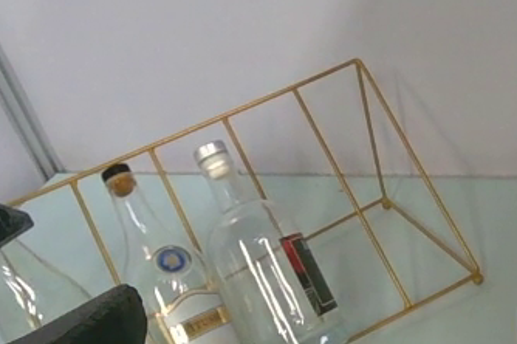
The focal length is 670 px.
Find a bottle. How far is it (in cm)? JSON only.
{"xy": [285, 310], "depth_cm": 61.5}
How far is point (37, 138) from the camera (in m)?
1.16
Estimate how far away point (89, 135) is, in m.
1.12
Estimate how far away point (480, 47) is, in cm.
80.5
